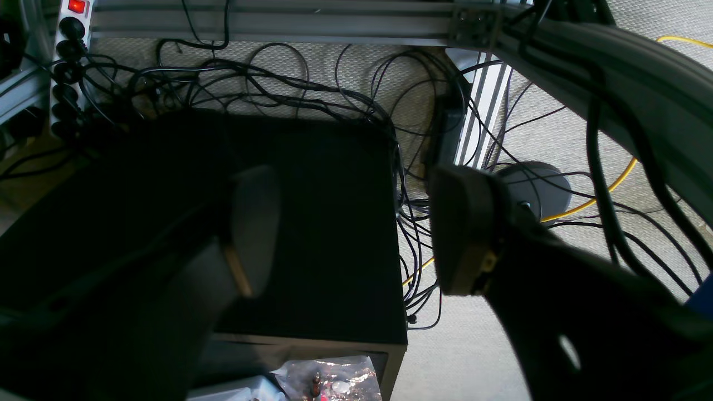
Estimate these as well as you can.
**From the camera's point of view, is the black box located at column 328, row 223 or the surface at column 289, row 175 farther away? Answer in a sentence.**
In this photo, of the surface at column 289, row 175 and the black box located at column 328, row 223, the more distant one is the surface at column 289, row 175.

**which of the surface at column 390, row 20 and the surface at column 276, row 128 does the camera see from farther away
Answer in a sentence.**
Of the surface at column 390, row 20 and the surface at column 276, row 128, the one farther from the camera is the surface at column 276, row 128.

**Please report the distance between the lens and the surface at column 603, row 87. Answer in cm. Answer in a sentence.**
The camera sees the surface at column 603, row 87 at a depth of 22.9 centimeters.

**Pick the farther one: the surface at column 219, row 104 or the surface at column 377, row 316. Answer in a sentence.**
Between the surface at column 377, row 316 and the surface at column 219, row 104, the one that lies farther from the camera is the surface at column 219, row 104.

